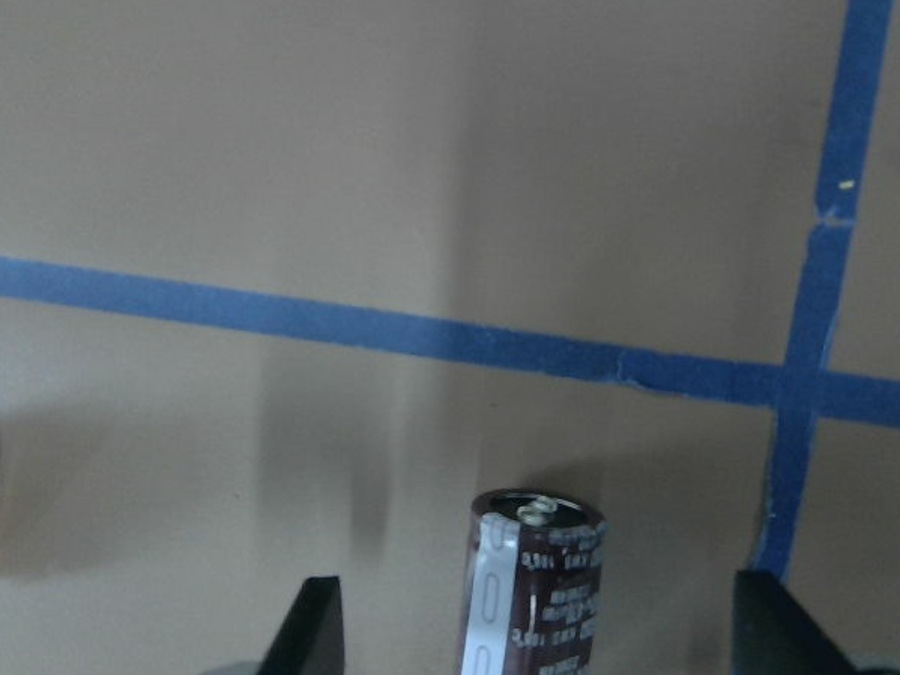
Is the capacitor inside 0.95 cm of the manipulator's finger tips? no
